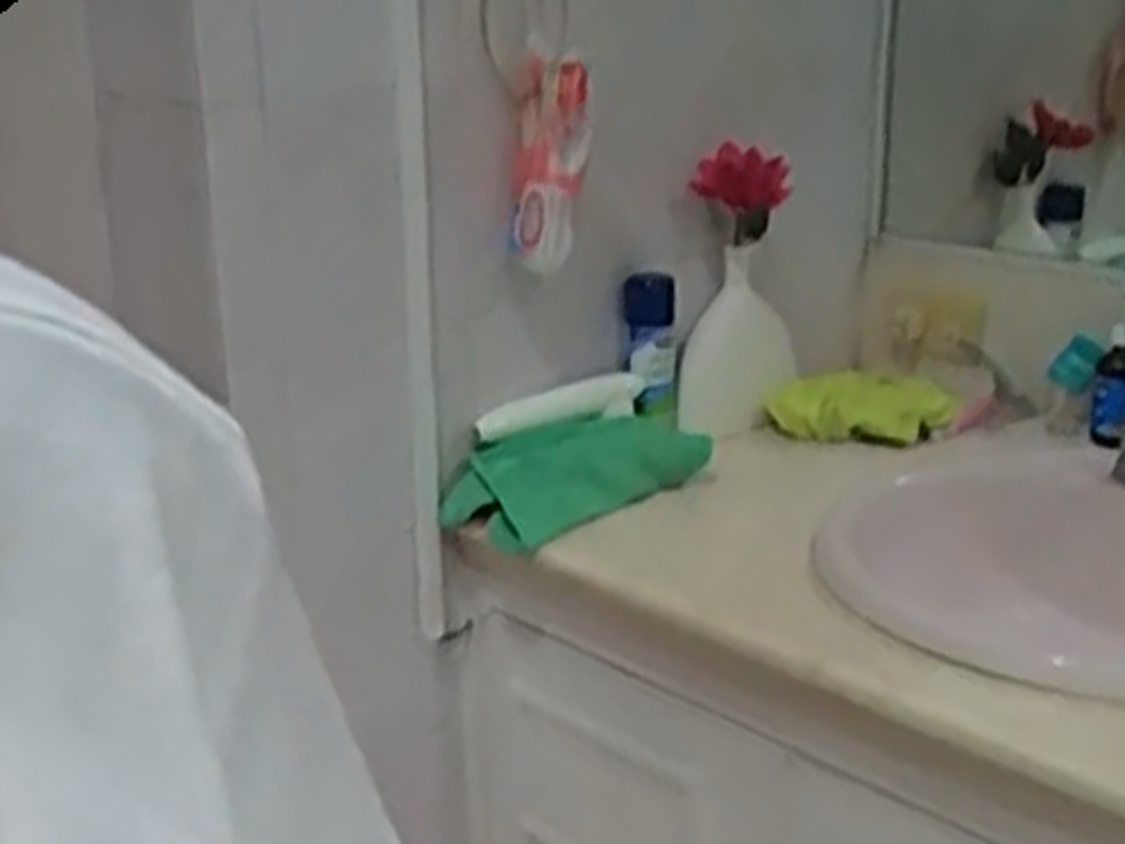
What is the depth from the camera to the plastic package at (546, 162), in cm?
137.7
